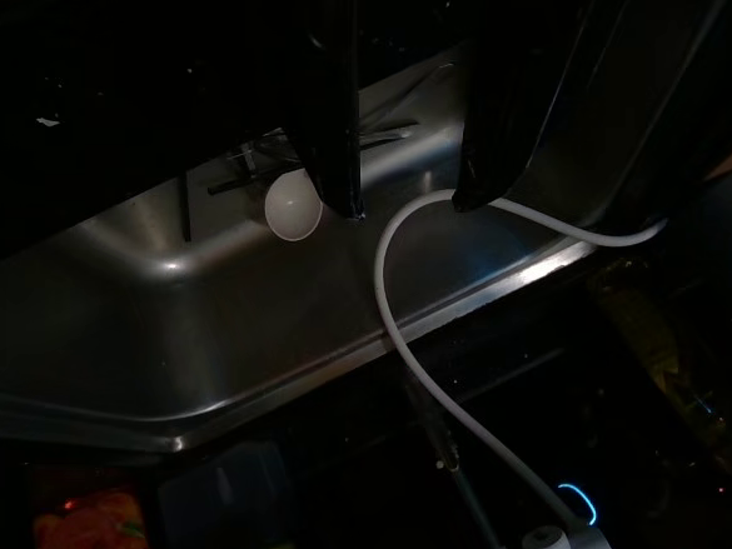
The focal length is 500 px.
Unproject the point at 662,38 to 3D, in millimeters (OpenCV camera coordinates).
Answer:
(201, -161, 334)

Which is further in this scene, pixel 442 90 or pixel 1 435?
pixel 442 90

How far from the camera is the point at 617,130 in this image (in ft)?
1.387

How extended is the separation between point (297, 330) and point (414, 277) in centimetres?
14.4

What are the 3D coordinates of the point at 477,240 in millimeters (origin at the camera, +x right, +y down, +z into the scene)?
(126, -38, 559)

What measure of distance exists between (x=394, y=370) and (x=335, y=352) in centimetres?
7.6

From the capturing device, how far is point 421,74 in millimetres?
527

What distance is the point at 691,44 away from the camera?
31.8 centimetres

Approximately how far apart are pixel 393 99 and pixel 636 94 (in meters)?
0.244

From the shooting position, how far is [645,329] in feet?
1.839

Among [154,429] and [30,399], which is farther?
[154,429]

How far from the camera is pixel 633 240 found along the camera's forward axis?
1.668 feet

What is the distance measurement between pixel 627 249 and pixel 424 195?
9.35 inches

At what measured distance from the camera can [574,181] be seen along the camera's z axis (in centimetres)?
50.3

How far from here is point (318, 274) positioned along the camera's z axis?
0.573m

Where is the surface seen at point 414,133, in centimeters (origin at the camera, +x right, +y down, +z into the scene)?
(5.9, -16.7, 58.8)

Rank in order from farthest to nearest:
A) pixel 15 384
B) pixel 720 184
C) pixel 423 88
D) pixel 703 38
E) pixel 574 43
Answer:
pixel 423 88 → pixel 720 184 → pixel 15 384 → pixel 703 38 → pixel 574 43

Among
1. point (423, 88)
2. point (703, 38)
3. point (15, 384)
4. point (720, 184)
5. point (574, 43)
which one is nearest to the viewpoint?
point (574, 43)

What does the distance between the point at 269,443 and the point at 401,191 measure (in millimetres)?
332

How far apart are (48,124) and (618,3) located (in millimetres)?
135

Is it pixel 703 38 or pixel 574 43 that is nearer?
pixel 574 43

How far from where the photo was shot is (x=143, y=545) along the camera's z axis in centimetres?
47.0

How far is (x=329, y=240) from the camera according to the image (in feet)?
1.914
